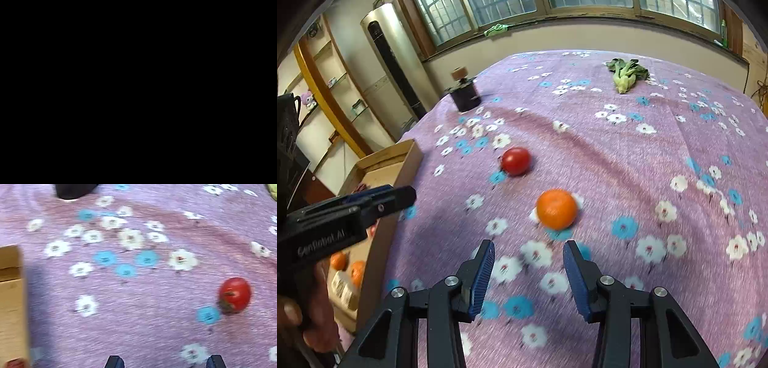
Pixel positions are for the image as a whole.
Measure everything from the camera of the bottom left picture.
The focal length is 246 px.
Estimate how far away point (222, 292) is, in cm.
20.1
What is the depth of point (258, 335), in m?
0.204
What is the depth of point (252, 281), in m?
0.235
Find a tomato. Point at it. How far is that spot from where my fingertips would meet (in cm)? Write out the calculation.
Where the fingertips would meet: pixel (164, 362), depth ≈ 13.1 cm
Tomato: pixel (234, 295), depth ≈ 19.6 cm
Ahead = object depth - fingertip depth = 19.6 - 13.1 = 6.5 cm
Right of the fingertips ≈ 5.8 cm
Down from the fingertips ≈ -3.8 cm
Total distance = √(ahead² + right² + down²) = √(6.5² + 5.8² + (-3.8)²) = 9.5 cm
